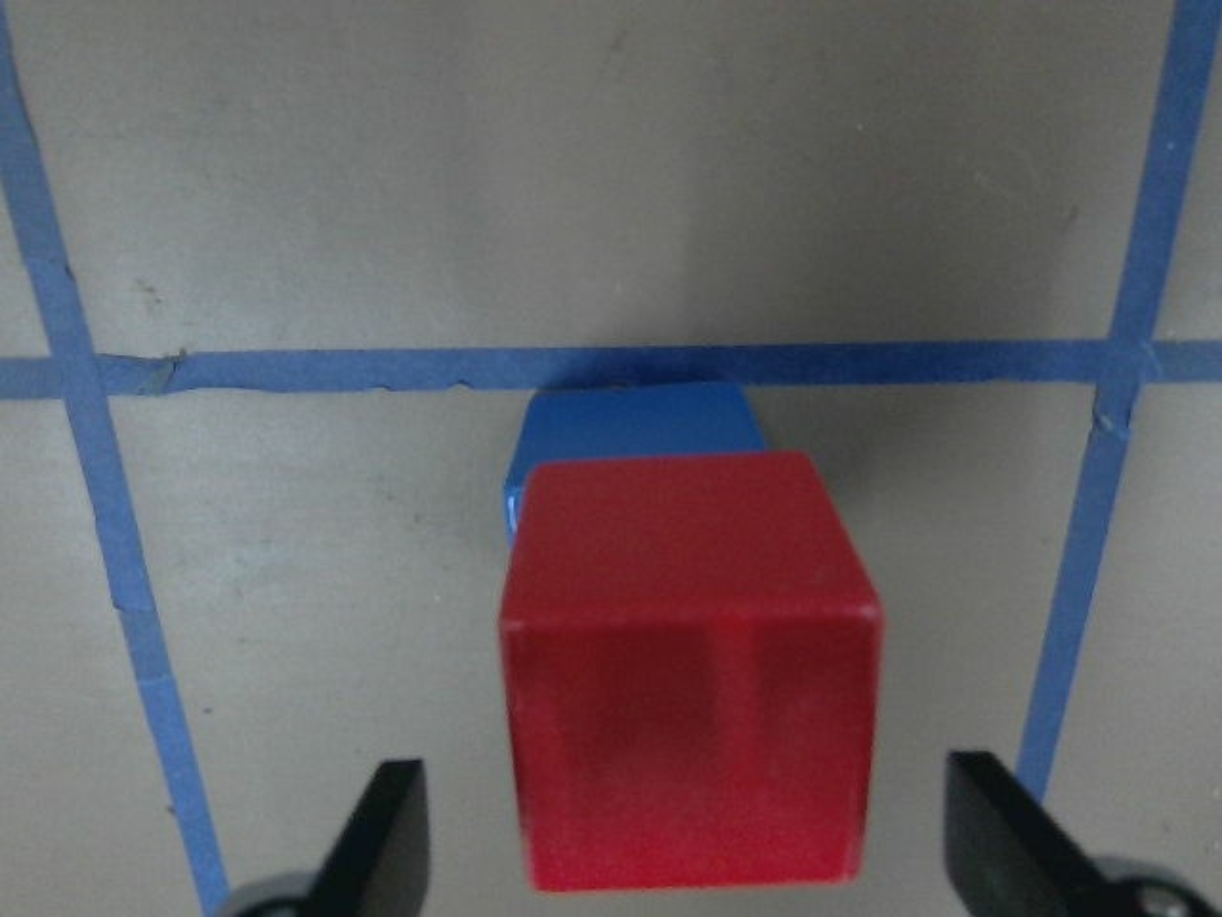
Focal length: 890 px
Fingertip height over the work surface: 69 mm
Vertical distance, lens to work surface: 193 mm
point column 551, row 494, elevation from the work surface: 62 mm
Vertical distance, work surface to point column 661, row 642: 97 mm
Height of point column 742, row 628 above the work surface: 96 mm
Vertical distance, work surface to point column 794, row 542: 81 mm
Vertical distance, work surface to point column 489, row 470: 0 mm
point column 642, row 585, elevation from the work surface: 91 mm
